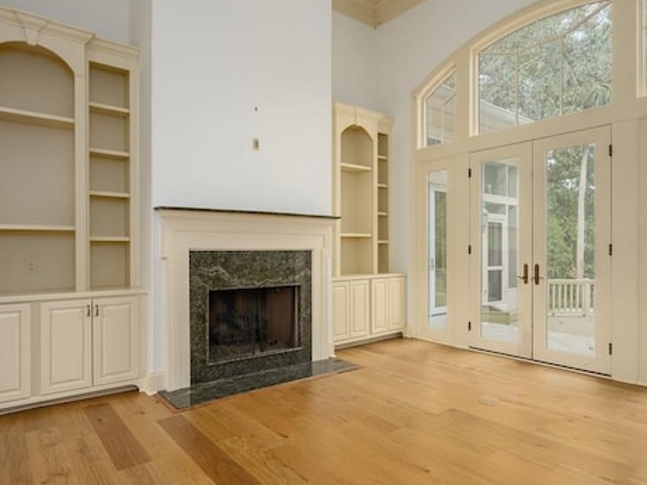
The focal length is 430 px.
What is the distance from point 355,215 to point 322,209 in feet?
4.55

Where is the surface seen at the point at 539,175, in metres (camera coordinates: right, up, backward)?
(2.28, 0.70, -4.54)

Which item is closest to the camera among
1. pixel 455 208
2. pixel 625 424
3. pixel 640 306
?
pixel 625 424

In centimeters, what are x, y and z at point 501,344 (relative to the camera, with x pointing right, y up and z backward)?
(204, -117, -486)

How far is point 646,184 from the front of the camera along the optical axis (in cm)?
378

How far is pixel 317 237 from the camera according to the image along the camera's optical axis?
4699 mm

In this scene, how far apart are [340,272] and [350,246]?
0.54 meters

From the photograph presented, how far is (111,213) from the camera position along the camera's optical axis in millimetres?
4191

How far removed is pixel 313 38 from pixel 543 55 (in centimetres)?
247

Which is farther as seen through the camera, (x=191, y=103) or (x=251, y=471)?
(x=191, y=103)

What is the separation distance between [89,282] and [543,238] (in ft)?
14.4

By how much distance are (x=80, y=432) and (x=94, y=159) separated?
2424 mm

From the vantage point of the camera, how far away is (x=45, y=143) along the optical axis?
3.91m

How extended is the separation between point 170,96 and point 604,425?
4287mm

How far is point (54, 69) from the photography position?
396 centimetres

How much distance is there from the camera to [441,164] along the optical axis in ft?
18.1

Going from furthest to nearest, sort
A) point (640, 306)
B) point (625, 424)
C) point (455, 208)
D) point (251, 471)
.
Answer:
point (455, 208) → point (640, 306) → point (625, 424) → point (251, 471)

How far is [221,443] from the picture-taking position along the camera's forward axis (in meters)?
2.74

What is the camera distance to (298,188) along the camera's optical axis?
467 centimetres

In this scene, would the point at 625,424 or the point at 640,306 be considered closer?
the point at 625,424

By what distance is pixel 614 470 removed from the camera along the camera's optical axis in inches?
91.7

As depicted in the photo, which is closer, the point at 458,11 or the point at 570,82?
the point at 570,82

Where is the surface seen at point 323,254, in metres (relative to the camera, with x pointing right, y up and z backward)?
(0.00, -0.13, -4.75)
